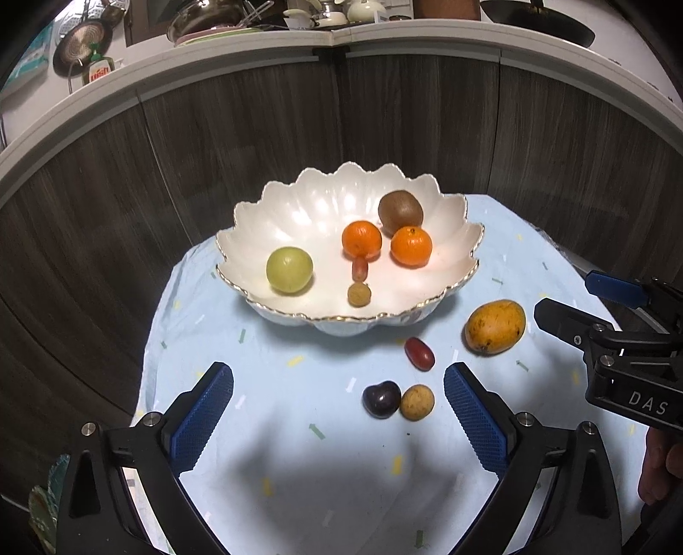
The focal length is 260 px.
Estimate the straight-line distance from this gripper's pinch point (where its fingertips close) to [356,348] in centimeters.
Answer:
10.5

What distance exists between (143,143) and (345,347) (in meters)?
0.434

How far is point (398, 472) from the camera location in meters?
0.153

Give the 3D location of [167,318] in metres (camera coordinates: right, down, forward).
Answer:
(-0.205, 0.034, 0.264)

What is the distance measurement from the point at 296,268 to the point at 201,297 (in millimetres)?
136

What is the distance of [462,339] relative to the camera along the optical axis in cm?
22.7

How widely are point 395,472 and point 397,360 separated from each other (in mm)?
98

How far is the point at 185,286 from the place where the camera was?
0.997ft

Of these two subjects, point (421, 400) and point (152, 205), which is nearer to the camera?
point (421, 400)

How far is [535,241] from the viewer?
0.306 meters

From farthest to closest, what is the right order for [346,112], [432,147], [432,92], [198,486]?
1. [346,112]
2. [432,147]
3. [432,92]
4. [198,486]

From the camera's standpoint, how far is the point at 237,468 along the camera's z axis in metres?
0.158

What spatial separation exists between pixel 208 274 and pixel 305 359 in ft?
0.622

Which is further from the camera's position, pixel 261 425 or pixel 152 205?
pixel 152 205

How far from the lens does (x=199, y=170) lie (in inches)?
15.39

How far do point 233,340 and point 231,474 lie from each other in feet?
0.431

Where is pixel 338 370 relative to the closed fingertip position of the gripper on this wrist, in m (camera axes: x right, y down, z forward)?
(0.000, 0.034, 0.088)

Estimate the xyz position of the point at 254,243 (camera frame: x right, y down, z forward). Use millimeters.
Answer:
(-103, -58, 305)

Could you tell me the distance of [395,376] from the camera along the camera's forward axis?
0.210 metres

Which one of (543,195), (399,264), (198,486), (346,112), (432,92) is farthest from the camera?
(346,112)

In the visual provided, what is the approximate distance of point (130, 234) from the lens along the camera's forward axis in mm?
340

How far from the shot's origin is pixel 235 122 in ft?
1.282

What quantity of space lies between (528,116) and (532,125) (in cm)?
1.8

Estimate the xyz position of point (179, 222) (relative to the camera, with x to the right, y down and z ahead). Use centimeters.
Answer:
(-29.3, -12.6, 40.9)

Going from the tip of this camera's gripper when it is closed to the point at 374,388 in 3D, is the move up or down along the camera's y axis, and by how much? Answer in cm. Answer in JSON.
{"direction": "down", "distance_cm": 3.9}

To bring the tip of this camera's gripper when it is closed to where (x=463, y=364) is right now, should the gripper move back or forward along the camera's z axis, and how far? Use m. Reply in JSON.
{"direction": "back", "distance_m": 0.029}

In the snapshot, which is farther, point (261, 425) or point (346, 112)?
point (346, 112)
